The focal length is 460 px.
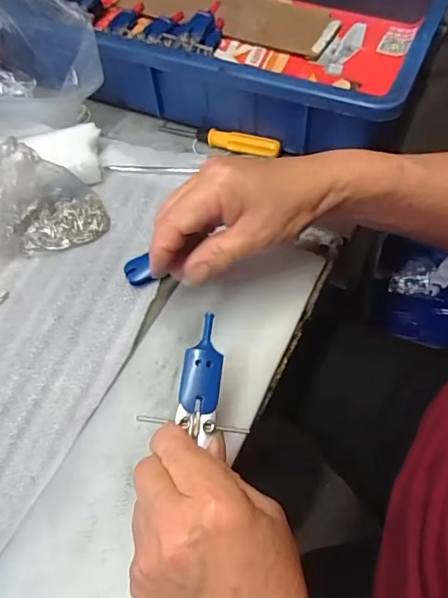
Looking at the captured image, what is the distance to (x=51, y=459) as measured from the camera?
0.911 feet

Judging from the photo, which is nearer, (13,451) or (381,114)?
(13,451)

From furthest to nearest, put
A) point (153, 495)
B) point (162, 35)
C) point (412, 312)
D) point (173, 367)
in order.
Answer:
point (412, 312), point (162, 35), point (173, 367), point (153, 495)

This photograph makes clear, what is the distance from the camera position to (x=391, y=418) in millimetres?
419

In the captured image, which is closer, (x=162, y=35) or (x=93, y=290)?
(x=93, y=290)

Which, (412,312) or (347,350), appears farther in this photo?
(412,312)

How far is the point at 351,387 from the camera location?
0.44 m

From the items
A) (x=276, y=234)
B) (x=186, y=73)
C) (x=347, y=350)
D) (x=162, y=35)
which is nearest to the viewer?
(x=276, y=234)

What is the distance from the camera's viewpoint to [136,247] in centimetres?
37.7

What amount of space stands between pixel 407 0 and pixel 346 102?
29.9cm

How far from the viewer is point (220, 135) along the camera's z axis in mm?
437

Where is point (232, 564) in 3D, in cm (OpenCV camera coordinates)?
(0.3, 10.7, 17.6)

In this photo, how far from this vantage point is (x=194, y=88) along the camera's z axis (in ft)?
1.36

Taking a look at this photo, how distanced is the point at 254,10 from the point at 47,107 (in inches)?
12.12

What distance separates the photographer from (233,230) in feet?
0.89

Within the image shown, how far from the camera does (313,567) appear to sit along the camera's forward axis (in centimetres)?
35.3

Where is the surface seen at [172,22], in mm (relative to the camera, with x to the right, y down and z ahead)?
(-58, -312, 553)

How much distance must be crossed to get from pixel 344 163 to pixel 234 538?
22.2 cm

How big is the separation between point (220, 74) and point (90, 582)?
0.37 meters

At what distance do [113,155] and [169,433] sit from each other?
0.980 feet

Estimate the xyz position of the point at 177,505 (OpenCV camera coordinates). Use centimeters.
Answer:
(-1.9, 8.8, 18.8)

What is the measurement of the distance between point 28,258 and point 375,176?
0.880 ft

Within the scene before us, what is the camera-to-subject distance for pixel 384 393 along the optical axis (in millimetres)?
429
